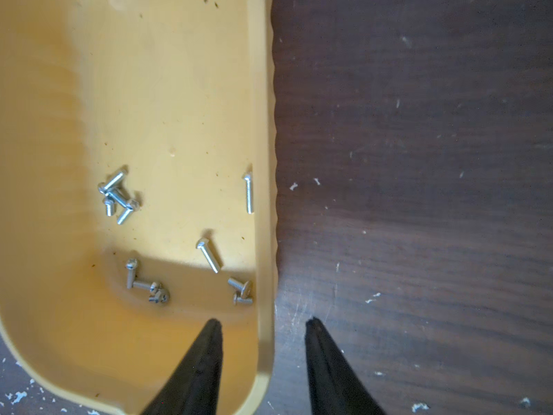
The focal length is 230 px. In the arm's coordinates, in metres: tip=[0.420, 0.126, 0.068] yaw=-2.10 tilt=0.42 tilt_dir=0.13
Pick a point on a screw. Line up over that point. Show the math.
Screw: pixel (203, 244)
Going straight down, the gripper lands at: (261, 336)
Offset right in the image ≈ -0.056 m
Offset up in the image ≈ 0.015 m
Image right, in the arm's axes = (cos(yaw), sin(yaw)) = (cos(-2.10), sin(-2.10)) = (-0.505, -0.863)
Image up, in the arm's axes = (-sin(yaw), cos(yaw)) = (0.863, -0.505)
Move = offset right × image right + offset up × image up = -0.056 × (-0.505, -0.863) + 0.015 × (0.863, -0.505) = (0.041, 0.041) m
Target = tip + move = (0.420, 0.126) + (0.041, 0.041) = (0.461, 0.167) m
Distance to move = √(0.041² + 0.041²) = 0.058 m
Lined up already (within 0.02 m)? 0.058 ≥ 0.02, so no
